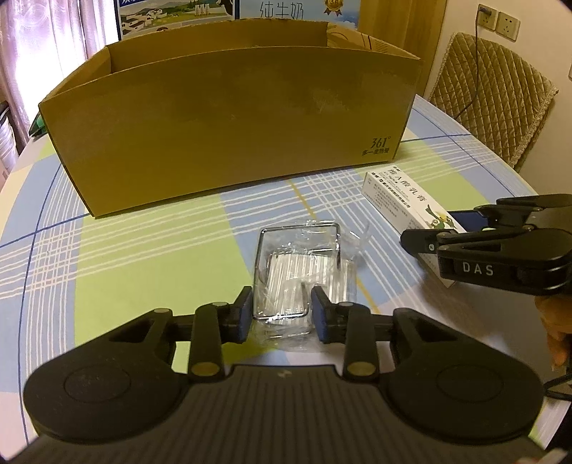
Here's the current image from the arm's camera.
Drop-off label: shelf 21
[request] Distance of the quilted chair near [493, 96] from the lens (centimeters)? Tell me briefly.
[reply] Relative to the camera, the quilted chair near [493, 96] sits at a depth of 56.2cm.
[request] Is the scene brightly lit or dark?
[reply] Brightly lit
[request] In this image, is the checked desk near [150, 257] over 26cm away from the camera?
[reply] nope
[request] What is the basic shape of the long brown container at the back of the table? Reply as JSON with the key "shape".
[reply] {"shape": "rectangular"}
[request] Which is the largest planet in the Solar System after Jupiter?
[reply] Saturn
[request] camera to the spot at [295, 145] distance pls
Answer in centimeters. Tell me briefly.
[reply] The estimated depth of the spot at [295, 145] from the camera is 23.1cm.
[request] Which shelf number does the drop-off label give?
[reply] Shelf 21
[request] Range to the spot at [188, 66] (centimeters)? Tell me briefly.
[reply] The spot at [188, 66] lies at roughly 14.6cm from the camera.
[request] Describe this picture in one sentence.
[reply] Black gripper fingers reach towards a white, clear-wrapped packet on a checked tabletop, with a brown container behind and another black gripper holding a second packet on the right.
